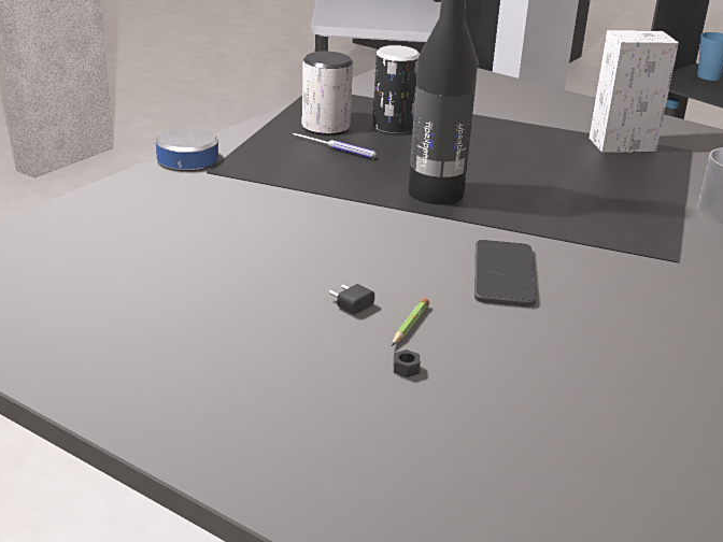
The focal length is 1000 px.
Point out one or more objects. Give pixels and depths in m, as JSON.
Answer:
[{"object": "pencil", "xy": [411, 321], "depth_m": 1.049}, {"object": "can", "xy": [395, 89], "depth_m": 1.495}, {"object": "nut", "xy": [406, 364], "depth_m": 0.972}, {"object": "screwdriver", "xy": [345, 147], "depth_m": 1.454}]

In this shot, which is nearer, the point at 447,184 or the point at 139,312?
the point at 139,312

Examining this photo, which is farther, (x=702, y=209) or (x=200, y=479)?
(x=702, y=209)

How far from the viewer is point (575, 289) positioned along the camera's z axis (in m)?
1.143

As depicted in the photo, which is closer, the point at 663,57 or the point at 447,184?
the point at 447,184

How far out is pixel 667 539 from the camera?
2.610 feet

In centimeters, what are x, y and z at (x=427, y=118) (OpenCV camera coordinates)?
(8.4, -19.3, 127.1)

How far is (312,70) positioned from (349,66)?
2.15 inches

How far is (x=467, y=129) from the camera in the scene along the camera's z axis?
1.286 meters

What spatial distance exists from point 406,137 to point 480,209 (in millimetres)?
261

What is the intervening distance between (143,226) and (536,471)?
23.66 inches

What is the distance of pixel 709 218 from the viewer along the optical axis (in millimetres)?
1329

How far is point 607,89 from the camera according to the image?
1486 mm

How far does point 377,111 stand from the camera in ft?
5.010

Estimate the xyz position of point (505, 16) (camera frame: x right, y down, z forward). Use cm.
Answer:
(37.9, -67.2, 263.4)

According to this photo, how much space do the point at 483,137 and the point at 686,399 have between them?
0.681 m

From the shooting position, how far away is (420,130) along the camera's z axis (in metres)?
1.287

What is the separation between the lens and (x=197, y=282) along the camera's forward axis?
111.8 centimetres
